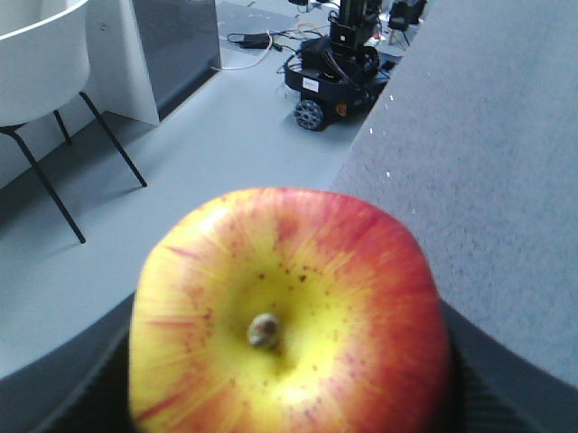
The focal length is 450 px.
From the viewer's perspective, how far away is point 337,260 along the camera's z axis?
0.292 ft

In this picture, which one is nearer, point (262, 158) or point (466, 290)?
point (466, 290)

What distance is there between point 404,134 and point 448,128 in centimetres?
8.2

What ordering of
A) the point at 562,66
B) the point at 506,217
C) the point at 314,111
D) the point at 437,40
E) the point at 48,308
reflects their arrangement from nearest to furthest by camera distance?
the point at 506,217
the point at 562,66
the point at 437,40
the point at 48,308
the point at 314,111

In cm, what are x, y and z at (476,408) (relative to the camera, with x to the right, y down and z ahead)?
(3.1, 3.4, 7.5)

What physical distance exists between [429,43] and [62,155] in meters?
1.723

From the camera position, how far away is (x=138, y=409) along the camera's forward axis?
78 mm

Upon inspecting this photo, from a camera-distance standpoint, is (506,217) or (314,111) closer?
(506,217)

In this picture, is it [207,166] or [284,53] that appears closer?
[207,166]

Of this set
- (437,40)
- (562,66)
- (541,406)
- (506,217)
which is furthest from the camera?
(437,40)

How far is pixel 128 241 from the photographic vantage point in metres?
1.707

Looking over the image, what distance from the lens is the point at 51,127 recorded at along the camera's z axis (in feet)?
6.661

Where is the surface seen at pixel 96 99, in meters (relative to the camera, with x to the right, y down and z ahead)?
(-0.955, -0.511, 2.238)

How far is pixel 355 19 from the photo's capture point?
2.125 metres

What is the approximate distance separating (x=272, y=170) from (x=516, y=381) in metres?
1.939

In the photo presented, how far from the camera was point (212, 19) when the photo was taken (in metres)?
2.393

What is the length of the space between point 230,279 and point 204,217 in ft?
0.050

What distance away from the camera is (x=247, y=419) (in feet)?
0.249

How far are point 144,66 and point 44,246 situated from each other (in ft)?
2.901

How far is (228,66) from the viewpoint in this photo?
8.696 feet

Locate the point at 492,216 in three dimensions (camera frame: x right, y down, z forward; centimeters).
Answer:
(28.6, 2.1, 62.6)

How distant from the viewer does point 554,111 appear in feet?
2.688

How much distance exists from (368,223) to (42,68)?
1493 mm
